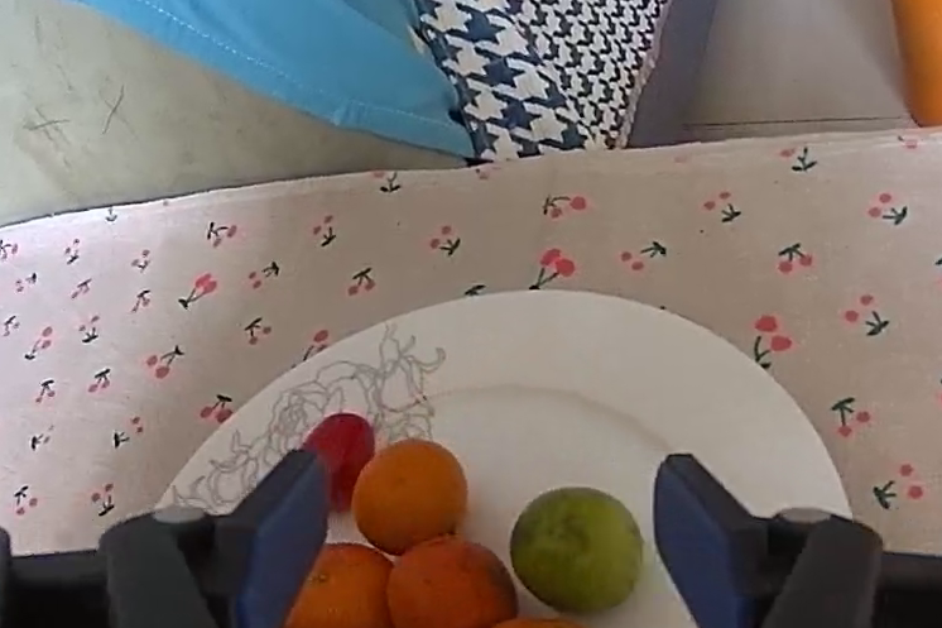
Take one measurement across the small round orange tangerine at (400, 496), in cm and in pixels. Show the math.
Physical span ~ 3.1 cm
Edge pixels: (352, 517), (463, 471)
Span in the image = sqrt((463 - 352)**2 + (517 - 471)**2) = 120 px
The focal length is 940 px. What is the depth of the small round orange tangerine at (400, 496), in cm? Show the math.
Depth = focal length * physical span / span in the image = 940 * 3.1 / 120 = 24.3 cm
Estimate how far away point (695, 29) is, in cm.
80.5
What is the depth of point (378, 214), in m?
0.358
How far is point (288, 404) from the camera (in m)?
0.292
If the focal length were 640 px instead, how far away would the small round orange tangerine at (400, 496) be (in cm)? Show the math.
Depth = focal length * physical span / span in the image = 640 * 3.1 / 120 = 16.5 cm
